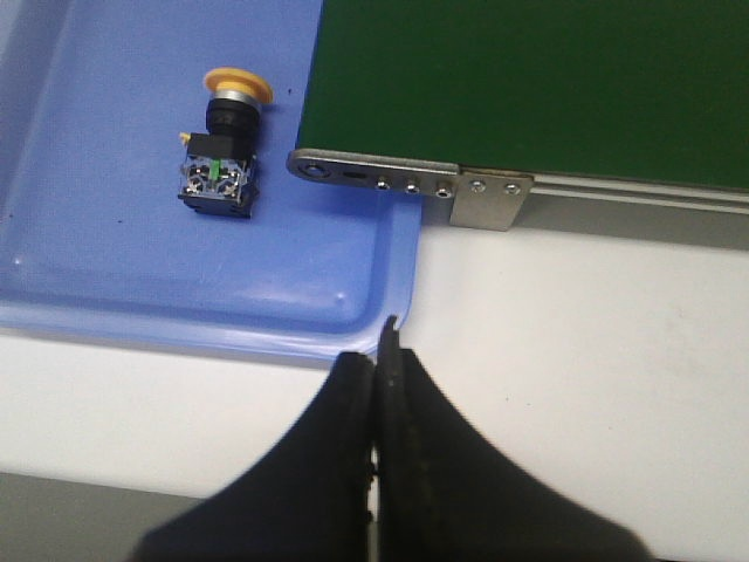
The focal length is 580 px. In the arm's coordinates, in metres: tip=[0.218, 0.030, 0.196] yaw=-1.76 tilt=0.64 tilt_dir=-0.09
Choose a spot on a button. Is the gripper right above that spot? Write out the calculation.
Button: pixel (220, 151)
Where the gripper would land: (386, 422)
Gap right in the image ≈ -0.091 m
Gap up in the image ≈ 0.137 m
Image right, in the arm's axes = (cos(yaw), sin(yaw)) = (cos(-1.76), sin(-1.76)) = (-0.188, -0.982)
Image up, in the arm's axes = (-sin(yaw), cos(yaw)) = (0.982, -0.188)
Move = gap right × image right + gap up × image up = -0.091 × (-0.188, -0.982) + 0.137 × (0.982, -0.188) = (0.152, 0.064) m
Target = tip + move = (0.218, 0.030) + (0.152, 0.064) = (0.370, 0.094) m
Length of the move = √(0.152² + 0.064²) = 0.165 m
Lined up (within 0.02 m)? 0.165 ≥ 0.02, so no
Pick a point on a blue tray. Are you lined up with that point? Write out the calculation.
Blue tray: pixel (142, 282)
Where the gripper would land: (386, 422)
Gap right in the image ≈ -0.138 m
Gap up in the image ≈ 0.071 m
Image right, in the arm's axes = (cos(yaw), sin(yaw)) = (cos(-1.76), sin(-1.76)) = (-0.188, -0.982)
Image up, in the arm's axes = (-sin(yaw), cos(yaw)) = (0.982, -0.188)
Move = gap right × image right + gap up × image up = -0.138 × (-0.188, -0.982) + 0.071 × (0.982, -0.188) = (0.096, 0.122) m
Target = tip + move = (0.218, 0.030) + (0.096, 0.122) = (0.314, 0.152) m
Length of the move = √(0.096² + 0.122²) = 0.155 m
Lined up (within 0.02 m)? 0.155 ≥ 0.02, so no
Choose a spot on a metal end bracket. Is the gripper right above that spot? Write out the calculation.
Metal end bracket: pixel (410, 183)
Where the gripper would land: (386, 422)
Gap right in the image ≈ 0.010 m
Gap up in the image ≈ 0.107 m
Image right, in the arm's axes = (cos(yaw), sin(yaw)) = (cos(-1.76), sin(-1.76)) = (-0.188, -0.982)
Image up, in the arm's axes = (-sin(yaw), cos(yaw)) = (0.982, -0.188)
Move = gap right × image right + gap up × image up = 0.010 × (-0.188, -0.982) + 0.107 × (0.982, -0.188) = (0.103, -0.030) m
Target = tip + move = (0.218, 0.030) + (0.103, -0.030) = (0.321, 0.000) m
Length of the move = √(0.103² + (-0.030)²) = 0.107 m
Lined up (within 0.02 m)? 0.107 ≥ 0.02, so no
